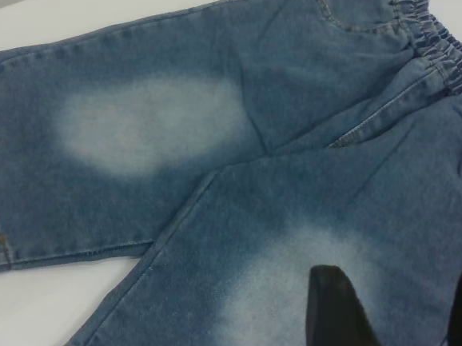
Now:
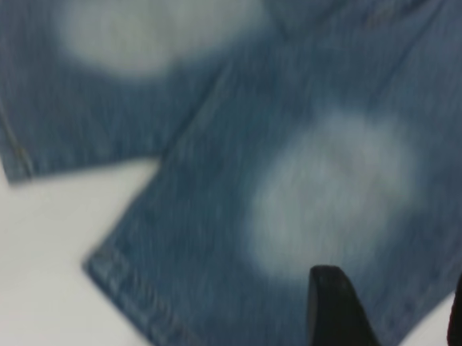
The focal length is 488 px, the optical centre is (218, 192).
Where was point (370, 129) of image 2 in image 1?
[337, 244]
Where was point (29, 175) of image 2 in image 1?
[9, 265]
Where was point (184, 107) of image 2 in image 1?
[165, 208]
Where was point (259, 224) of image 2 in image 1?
[227, 330]
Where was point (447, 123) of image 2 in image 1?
[407, 244]
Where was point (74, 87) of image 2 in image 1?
[63, 181]
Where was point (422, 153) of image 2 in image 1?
[383, 271]
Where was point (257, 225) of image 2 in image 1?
[225, 331]
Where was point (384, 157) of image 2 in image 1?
[348, 272]
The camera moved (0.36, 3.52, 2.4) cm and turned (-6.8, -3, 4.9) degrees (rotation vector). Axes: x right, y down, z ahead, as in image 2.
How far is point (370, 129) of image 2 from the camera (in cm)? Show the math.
In image 1: (337, 244)
Lens distortion: small
Corrected for the turn = (337, 244) rotated by (6.8, 3, -4.9) degrees = (365, 175)
Shift in y = 175 − 129 = 46 px
Pixels from centre = 175 − 192 = -17 px
Depth = (focal length × move down − pixels from centre × move ahead) ÷ shift = (488 × 3.52 − (-17) × 2.4) ÷ 46 = (1717.76 − (-40.8)) ÷ 46 = 1758.56 ÷ 46 = 38.2 cm
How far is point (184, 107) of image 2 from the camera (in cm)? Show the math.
In image 1: (165, 208)
Lens distortion: small
Corrected for the turn = (165, 208) rotated by (6.8, 3, -4.9) degrees = (190, 153)
Shift in y = 153 − 107 = 46 px
Pixels from centre = 153 − 192 = -39 px
Depth = (focal length × move down − pixels from centre × move ahead) ÷ shift = (488 × 3.52 − (-39) × 2.4) ÷ 46 = (1717.76 − (-93.6)) ÷ 46 = 1811.36 ÷ 46 = 39.4 cm
